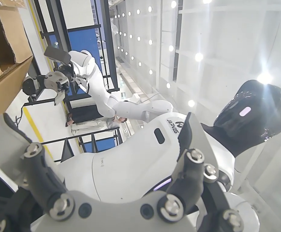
> Verify: the point at (233,116) has smaller depth from the camera than the point at (246,175). Answer yes or no.
Yes
> How far away does the point at (258,47) sit from the point where this was shot?
Depth: 3.9 m.
> Assess if the point at (249,15) is at a larger distance from the camera than the point at (43,50). Answer yes or no.
Yes
> In this picture, how far from the camera is the point at (122,52)?
I'd estimate 7.2 m.
> distance from camera to the point at (125,75)?
Around 7.0 m.
